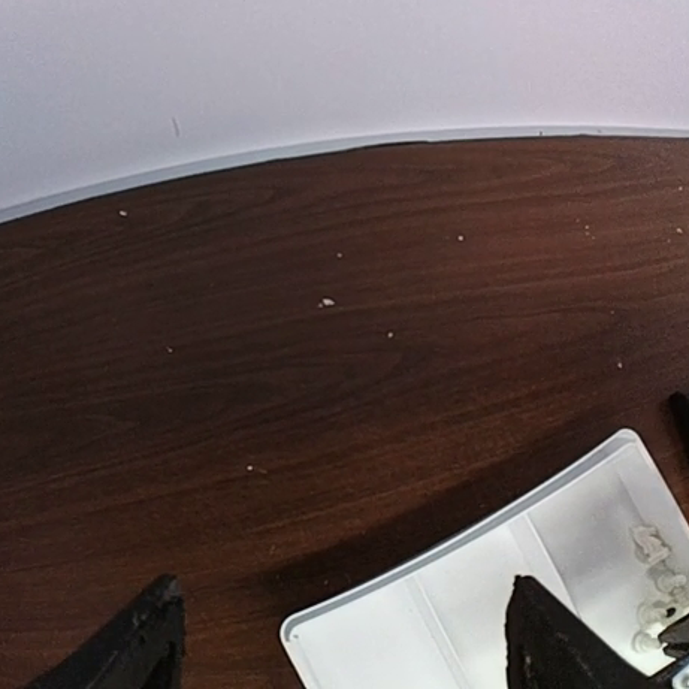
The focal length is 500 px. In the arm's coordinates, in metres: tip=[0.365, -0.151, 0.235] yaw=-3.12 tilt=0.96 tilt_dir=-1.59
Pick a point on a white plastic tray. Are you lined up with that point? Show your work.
White plastic tray: pixel (423, 625)
Spot straight below the gripper: (325, 611)
Gap right in the image ~ 0.062 m
Gap up in the image ~ -0.009 m
Image right, in the arm's axes = (cos(yaw), sin(yaw)) = (cos(-3.12), sin(-3.12)) = (-1.000, -0.022)
Image up, in the arm's axes = (-sin(yaw), cos(yaw)) = (0.022, -1.000)
Move = gap right * image right + gap up * image up = 0.062 * (-1.000, -0.022) + (-0.009) * (0.022, -1.000) = (-0.062, 0.008) m
New position = tip + move = (0.365, -0.151) + (-0.062, 0.008) = (0.303, -0.143) m
Length of the move = sqrt((-0.062)**2 + 0.008**2) = 0.063 m
Lined up (within 0.02 m)? 0.063 >= 0.02, so no
